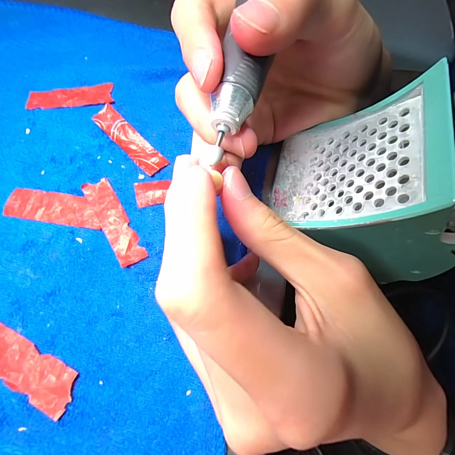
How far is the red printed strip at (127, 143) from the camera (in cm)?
17.4
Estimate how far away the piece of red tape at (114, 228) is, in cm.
15.6
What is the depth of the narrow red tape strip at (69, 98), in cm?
18.5
